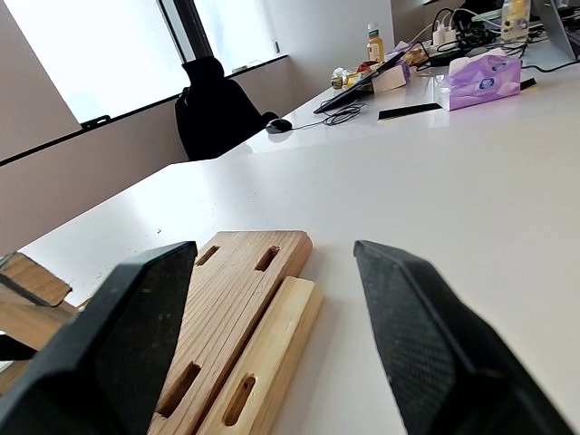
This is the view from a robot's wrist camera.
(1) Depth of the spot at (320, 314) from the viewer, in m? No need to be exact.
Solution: 0.23 m.
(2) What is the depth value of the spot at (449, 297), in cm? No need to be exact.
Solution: 6 cm.
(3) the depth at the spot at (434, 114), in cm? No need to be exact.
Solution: 55 cm.
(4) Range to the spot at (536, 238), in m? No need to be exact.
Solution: 0.22 m.
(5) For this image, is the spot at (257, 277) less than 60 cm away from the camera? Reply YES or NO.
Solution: YES.
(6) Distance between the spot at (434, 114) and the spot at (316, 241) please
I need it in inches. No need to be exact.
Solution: 17 in.
